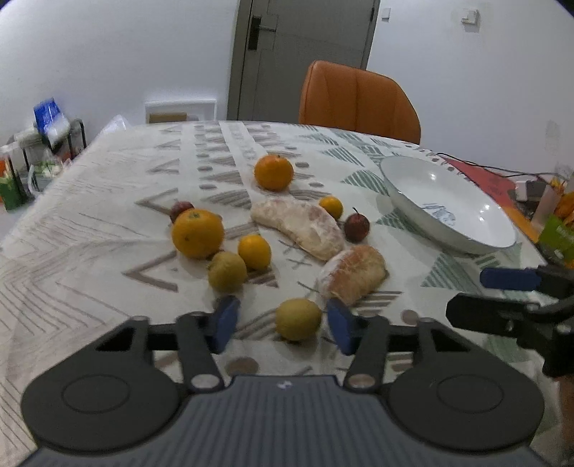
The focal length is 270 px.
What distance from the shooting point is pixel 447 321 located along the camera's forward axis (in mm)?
177

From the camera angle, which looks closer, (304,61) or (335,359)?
(335,359)

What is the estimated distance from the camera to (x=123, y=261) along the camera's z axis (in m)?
0.177

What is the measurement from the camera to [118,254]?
7.13 inches

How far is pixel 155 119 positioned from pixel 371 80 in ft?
4.200

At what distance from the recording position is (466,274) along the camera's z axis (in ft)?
0.744

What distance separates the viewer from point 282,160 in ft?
0.920

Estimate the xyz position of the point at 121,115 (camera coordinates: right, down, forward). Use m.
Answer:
(-1.037, -0.789, 1.330)

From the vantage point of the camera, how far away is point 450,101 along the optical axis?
0.922 meters

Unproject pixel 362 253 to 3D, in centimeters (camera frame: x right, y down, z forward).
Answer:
(6.0, 1.0, 20.1)

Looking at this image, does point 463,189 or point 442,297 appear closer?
point 442,297

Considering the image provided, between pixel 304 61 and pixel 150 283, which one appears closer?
pixel 150 283

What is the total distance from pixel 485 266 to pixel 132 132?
581 mm

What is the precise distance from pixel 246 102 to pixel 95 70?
1.038m

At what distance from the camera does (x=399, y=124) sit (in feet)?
2.637

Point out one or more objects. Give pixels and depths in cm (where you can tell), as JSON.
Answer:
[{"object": "dark red fruit", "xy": [180, 208]}, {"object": "orange chair", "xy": [358, 96], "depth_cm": 77.4}, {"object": "yellow-green fruit", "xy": [297, 319], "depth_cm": 14.8}, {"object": "worktop", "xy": [89, 223], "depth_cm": 20.1}, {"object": "small orange", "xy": [254, 251], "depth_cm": 19.0}]

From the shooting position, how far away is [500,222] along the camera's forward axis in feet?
0.907

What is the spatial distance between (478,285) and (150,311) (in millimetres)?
291
